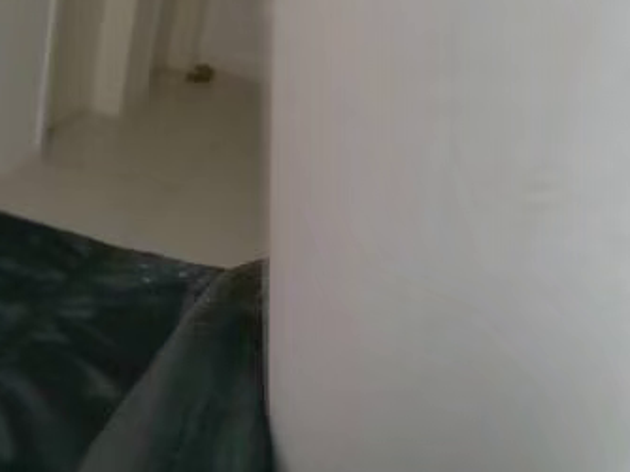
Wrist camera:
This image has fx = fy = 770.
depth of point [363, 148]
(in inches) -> 2.1 inches.
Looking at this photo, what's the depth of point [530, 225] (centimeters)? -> 5.1 centimeters.
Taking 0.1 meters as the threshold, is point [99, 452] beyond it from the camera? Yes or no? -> No.
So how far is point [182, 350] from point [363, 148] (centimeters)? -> 2.7 centimeters.
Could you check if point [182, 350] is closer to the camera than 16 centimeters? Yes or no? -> Yes.
